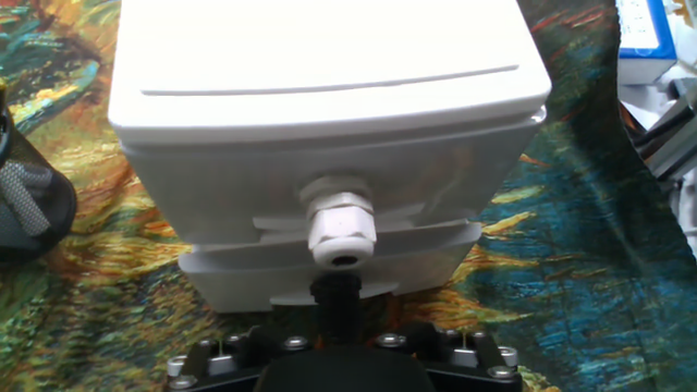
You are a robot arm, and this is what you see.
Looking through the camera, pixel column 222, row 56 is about 182 millimetres away.
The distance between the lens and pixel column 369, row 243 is 185 millimetres.
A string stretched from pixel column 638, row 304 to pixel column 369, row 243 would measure 259 millimetres.
